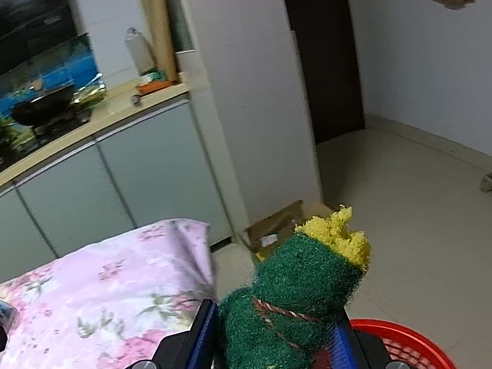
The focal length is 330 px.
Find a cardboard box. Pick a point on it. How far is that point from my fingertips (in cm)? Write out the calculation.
Where the fingertips would meet: pixel (273, 319), depth ~ 12.9 cm
Cardboard box: pixel (272, 231), depth ~ 123.1 cm
Ahead = object depth - fingertip depth = 123.1 - 12.9 = 110.2 cm
Right of the fingertips ~ 0.5 cm
Down from the fingertips ~ -2.7 cm
Total distance = sqrt(ahead**2 + right**2 + down**2) = sqrt(110.2**2 + 0.5**2 + (-2.7)**2) = 110.2 cm
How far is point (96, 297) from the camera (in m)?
0.40
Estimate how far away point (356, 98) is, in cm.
225.5
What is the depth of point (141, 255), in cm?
46.2
